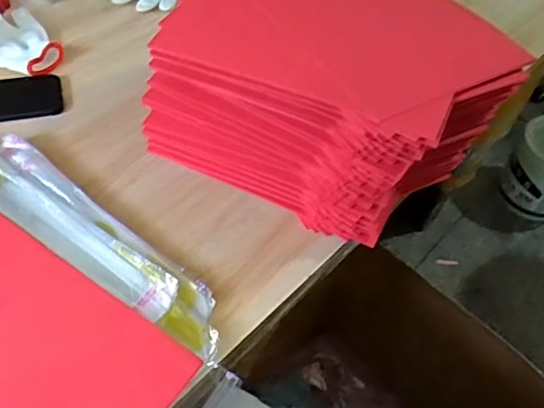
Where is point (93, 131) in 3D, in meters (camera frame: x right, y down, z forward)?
(-0.223, -0.090, 0.664)

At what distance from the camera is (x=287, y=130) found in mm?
554

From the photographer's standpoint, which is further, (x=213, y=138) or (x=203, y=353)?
(x=213, y=138)

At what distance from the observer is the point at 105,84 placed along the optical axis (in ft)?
2.351

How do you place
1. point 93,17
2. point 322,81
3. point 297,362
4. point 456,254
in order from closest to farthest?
point 322,81 < point 93,17 < point 297,362 < point 456,254

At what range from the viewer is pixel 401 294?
0.992 m

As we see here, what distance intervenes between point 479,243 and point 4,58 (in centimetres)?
131.4

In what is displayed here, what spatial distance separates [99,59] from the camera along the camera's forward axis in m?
0.752

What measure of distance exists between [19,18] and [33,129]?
0.754ft

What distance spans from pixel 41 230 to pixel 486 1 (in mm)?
835

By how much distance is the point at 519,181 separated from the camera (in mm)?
1572

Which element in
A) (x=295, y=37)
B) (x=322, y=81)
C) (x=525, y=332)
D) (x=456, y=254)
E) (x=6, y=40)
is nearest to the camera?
(x=322, y=81)

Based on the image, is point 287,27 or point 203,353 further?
point 287,27

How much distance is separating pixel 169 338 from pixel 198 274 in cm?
8.4

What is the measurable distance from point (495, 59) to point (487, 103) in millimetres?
48

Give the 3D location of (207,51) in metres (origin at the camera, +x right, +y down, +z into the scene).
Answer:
(-0.067, -0.154, 0.550)

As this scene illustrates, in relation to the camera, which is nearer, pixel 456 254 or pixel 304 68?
pixel 304 68

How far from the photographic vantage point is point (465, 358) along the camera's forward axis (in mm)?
950

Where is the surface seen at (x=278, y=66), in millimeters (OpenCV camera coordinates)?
(6, -138, 555)

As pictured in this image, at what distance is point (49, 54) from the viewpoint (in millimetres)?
720

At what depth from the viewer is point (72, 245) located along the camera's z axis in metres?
0.547

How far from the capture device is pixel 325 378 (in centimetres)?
128.0

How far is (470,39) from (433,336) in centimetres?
56.9
